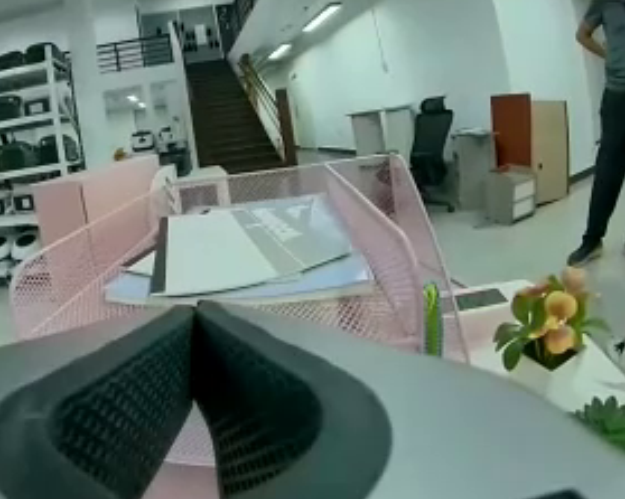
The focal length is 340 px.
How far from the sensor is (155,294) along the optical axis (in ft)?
0.710

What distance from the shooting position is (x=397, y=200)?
1.434 feet

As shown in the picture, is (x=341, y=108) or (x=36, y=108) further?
(x=341, y=108)

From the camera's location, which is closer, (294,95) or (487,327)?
(487,327)

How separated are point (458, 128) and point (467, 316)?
3423 mm

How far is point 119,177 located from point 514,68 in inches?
135.47

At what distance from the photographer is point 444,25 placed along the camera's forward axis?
2982 millimetres

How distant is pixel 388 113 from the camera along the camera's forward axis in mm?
3969

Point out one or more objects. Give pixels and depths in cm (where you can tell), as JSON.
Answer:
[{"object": "organizer", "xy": [395, 280]}, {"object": "notebook", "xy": [238, 240], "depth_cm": 30.0}]

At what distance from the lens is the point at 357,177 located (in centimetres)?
46.0

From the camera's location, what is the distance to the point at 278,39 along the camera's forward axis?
481.5 centimetres

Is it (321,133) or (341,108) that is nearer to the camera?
(341,108)

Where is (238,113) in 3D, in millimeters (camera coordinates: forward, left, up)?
(5752, 1279, 2464)

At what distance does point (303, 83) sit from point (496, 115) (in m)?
3.809

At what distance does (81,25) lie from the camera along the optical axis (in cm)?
203.2

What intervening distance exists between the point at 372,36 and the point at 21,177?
4.350 meters

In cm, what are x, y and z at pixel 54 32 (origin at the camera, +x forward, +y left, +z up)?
(333.4, 378.6, 312.5)

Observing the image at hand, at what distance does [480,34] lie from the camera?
272.9cm
